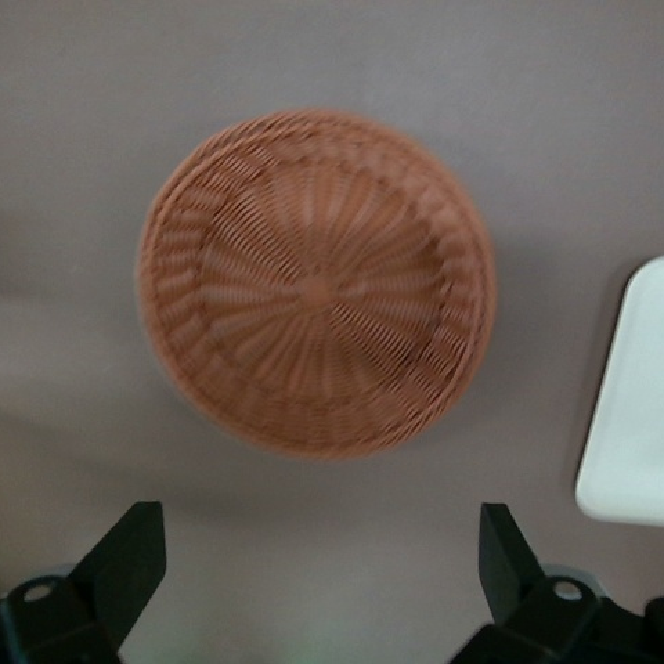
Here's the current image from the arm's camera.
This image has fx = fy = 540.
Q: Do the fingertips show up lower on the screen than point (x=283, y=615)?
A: No
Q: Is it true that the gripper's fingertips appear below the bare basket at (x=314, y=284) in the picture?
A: Yes
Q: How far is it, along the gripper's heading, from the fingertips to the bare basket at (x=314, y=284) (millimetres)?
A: 329 mm
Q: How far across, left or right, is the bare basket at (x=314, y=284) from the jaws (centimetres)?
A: Left: 3.2 cm
